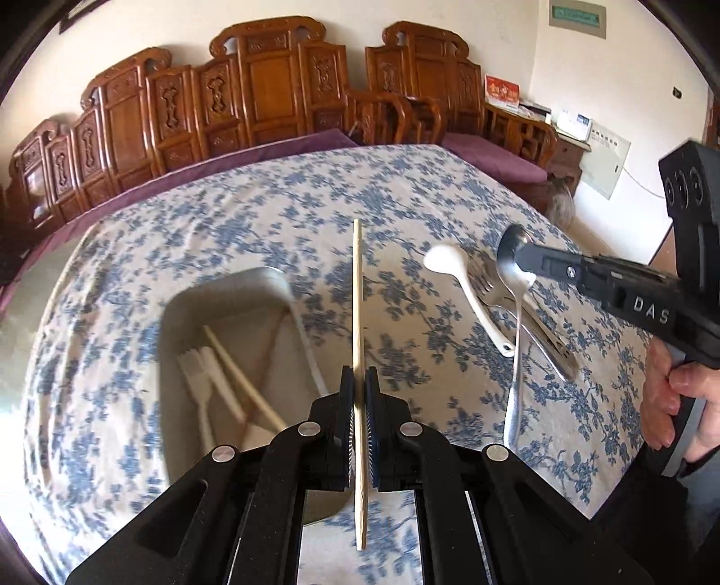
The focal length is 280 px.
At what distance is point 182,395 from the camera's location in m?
0.188

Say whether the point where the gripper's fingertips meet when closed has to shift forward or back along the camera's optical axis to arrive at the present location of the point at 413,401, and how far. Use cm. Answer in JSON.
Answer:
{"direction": "forward", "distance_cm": 8.7}

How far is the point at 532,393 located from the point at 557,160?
1.540 metres

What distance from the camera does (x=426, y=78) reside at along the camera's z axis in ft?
3.391

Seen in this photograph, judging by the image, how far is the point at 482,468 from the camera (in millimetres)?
62

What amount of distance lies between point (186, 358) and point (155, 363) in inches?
2.41

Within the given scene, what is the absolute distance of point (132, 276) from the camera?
31.0cm

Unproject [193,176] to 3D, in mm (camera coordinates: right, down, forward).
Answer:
(-634, -497, 833)

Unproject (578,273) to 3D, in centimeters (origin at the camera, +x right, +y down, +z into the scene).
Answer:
(12.2, -1.8, 11.8)

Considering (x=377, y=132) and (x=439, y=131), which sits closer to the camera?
(x=439, y=131)

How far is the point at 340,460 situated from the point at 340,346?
0.595 feet

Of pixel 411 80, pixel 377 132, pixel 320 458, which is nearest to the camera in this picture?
pixel 320 458

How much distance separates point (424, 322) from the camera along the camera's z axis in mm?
271

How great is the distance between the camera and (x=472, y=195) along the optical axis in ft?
1.531

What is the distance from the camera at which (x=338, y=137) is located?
101.4 cm

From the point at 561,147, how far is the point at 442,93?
0.718 meters

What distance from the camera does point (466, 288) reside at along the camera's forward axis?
11.38 inches

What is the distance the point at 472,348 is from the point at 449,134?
52.31 inches

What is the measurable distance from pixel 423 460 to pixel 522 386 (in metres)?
0.211

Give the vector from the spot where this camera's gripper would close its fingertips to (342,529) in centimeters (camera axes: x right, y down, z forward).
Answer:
(-1.2, 12.3, 1.8)

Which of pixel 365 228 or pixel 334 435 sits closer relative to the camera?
pixel 334 435

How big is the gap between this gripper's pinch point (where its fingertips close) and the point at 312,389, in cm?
10.7

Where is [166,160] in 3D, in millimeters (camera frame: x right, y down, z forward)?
(-866, -653, 890)

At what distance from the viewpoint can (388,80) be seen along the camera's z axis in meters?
1.011

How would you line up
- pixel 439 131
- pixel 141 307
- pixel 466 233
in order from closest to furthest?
1. pixel 141 307
2. pixel 466 233
3. pixel 439 131

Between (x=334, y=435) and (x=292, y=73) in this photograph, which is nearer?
(x=334, y=435)

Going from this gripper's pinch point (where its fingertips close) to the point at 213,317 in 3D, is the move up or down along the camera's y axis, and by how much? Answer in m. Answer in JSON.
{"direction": "up", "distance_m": 0.023}
